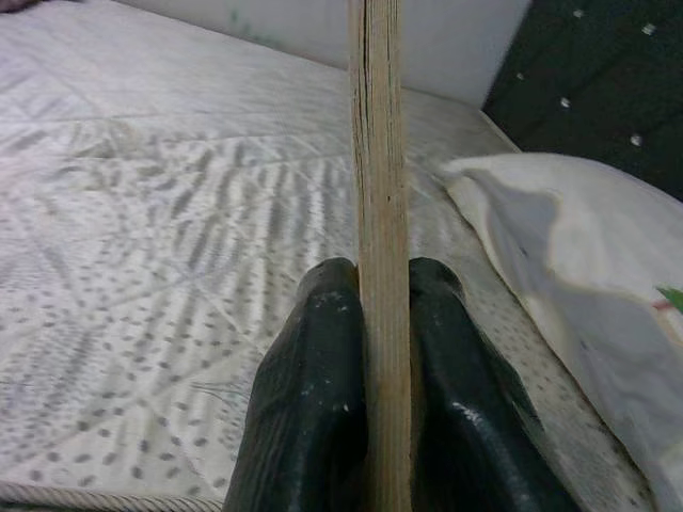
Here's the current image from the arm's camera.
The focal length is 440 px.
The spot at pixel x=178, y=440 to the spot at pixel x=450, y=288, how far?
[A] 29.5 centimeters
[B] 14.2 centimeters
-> [A] 29.5 centimeters
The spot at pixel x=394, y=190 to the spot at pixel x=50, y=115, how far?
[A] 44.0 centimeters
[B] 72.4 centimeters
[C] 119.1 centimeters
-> [B] 72.4 centimeters
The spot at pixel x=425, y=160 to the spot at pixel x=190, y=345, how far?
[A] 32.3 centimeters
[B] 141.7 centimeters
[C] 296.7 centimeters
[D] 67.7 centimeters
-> [D] 67.7 centimeters
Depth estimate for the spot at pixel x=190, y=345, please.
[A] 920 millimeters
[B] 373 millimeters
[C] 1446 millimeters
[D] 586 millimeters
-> [B] 373 millimeters
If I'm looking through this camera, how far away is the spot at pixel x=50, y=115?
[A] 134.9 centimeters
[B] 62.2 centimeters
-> [B] 62.2 centimeters
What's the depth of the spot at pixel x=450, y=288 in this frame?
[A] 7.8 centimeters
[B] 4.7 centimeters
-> [A] 7.8 centimeters
